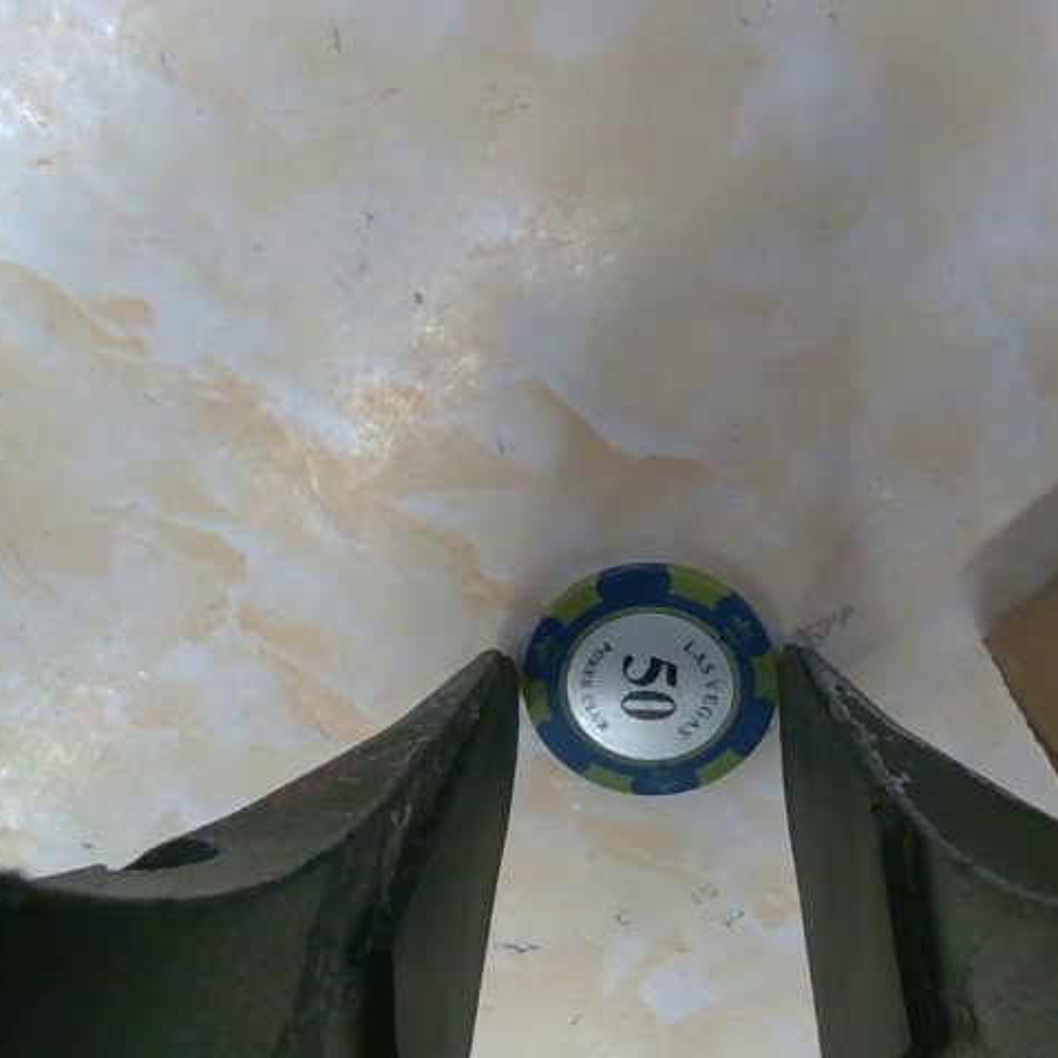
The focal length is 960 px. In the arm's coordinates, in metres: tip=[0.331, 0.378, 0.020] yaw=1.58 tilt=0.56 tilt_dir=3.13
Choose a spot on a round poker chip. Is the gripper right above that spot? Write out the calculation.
Round poker chip: pixel (650, 657)
Spot straight below the gripper: (649, 667)
Error right in the image ≈ 0.000 m
Error up in the image ≈ 0.003 m
Image right, in the arm's axes = (cos(yaw), sin(yaw)) = (cos(1.58), sin(1.58)) = (-0.009, 1.000)
Image up, in the arm's axes = (-sin(yaw), cos(yaw)) = (-1.000, -0.009)
Move = error right × image right + error up × image up = 0.000 × (-0.009, 1.000) + 0.003 × (-1.000, -0.009) = (-0.003, 0.000) m
Target = tip + move = (0.331, 0.378) + (-0.003, 0.000) = (0.328, 0.378) m
Distance to move = √((-0.003)² + 0.000²) = 0.003 m
Lined up (within 0.02 m)? 0.003 < 0.02, so yes
